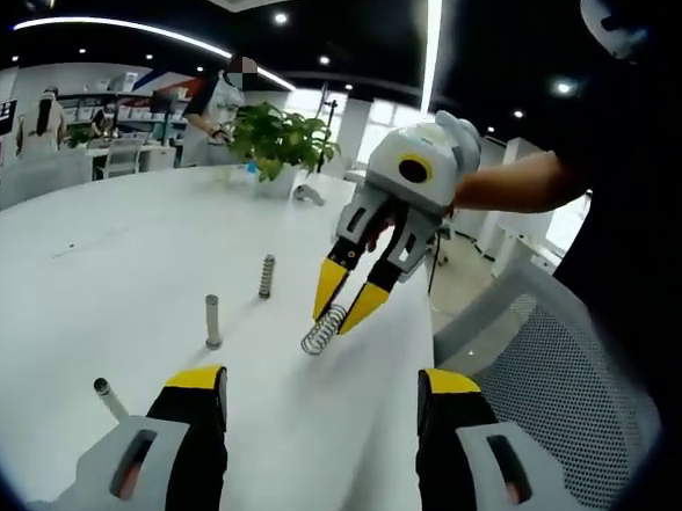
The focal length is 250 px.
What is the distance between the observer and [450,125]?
0.166 m

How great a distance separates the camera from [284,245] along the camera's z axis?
0.470 meters

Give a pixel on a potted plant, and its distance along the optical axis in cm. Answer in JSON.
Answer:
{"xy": [282, 143], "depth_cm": 70.8}

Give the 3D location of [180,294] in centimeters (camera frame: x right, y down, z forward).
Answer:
(-19.6, 4.8, 25.1)

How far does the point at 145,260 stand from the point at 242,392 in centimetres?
26.4

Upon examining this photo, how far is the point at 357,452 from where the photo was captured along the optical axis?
0.477 feet

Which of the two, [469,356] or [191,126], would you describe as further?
[191,126]

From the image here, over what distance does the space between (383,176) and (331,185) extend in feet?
4.134

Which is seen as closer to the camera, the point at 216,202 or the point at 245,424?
the point at 245,424

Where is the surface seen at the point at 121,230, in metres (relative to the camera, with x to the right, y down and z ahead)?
(-0.428, -0.052, 0.335)

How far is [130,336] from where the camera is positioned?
0.547 feet

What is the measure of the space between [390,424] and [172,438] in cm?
18.7

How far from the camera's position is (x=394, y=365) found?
0.248 metres

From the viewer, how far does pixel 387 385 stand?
220 millimetres

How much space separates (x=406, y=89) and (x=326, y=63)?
1575 mm

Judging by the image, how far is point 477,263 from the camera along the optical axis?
12.255 ft

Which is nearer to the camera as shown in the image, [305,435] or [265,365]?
[305,435]

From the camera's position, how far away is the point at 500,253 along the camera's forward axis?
3368 millimetres

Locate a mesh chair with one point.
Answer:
(543, 365)
